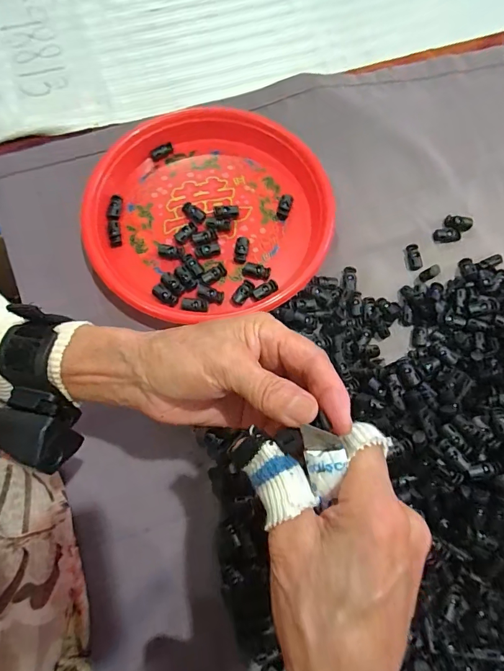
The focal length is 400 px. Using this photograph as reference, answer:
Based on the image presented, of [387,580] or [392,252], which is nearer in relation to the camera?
[387,580]

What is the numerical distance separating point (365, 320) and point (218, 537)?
9.61 inches

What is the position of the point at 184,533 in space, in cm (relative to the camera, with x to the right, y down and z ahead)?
(-5.9, 17.3, 34.4)

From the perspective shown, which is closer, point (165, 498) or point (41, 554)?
point (41, 554)

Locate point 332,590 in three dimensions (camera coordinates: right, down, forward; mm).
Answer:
(31, 100, 155)

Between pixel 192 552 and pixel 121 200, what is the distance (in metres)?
0.361

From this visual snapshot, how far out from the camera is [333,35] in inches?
20.86

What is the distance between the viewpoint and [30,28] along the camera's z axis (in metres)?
0.524

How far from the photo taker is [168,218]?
437 mm

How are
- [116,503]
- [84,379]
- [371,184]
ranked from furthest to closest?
[371,184], [116,503], [84,379]

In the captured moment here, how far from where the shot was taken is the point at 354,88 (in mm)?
491

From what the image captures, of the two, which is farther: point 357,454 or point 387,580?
point 357,454

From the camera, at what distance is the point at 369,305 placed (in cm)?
40.5

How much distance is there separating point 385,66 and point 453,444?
1.580ft

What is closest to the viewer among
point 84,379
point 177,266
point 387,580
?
point 387,580

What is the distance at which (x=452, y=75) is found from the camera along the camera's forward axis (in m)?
0.511

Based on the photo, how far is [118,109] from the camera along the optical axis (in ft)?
1.587

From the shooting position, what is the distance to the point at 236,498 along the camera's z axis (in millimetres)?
339

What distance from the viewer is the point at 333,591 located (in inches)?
6.09

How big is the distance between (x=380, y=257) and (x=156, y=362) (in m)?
0.306

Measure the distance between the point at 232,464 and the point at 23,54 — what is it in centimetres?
57.6

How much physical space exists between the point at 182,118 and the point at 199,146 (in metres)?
0.034

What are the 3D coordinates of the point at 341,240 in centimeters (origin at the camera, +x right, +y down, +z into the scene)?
(9.6, -10.2, 42.5)
